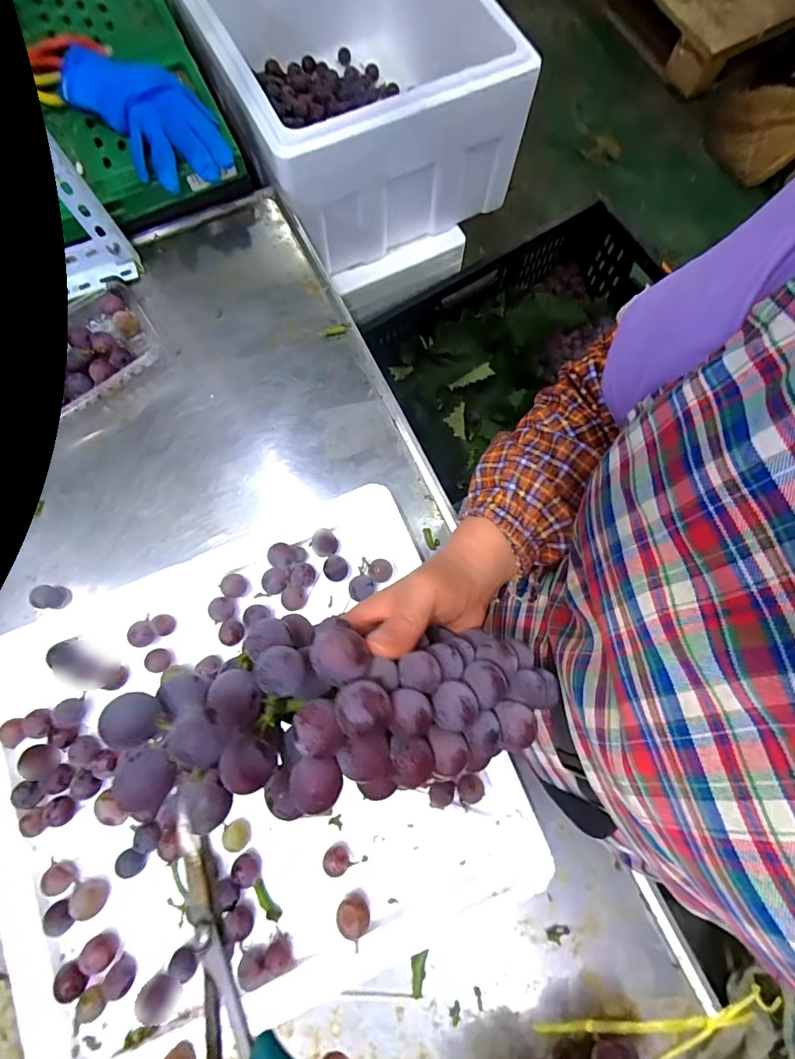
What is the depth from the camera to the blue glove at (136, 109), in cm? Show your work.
Edge pixels: (75, 42), (215, 182)
Actual span parallel to the image plane ~ 21.9 cm
Span in pixels = sqrt((215 - 75)**2 + (182 - 42)**2) = 198 px
Focal length ~ 450 px
Distance = focal length * actual span / span in pixels = 450 * 21.9 / 198 = 49.8 cm
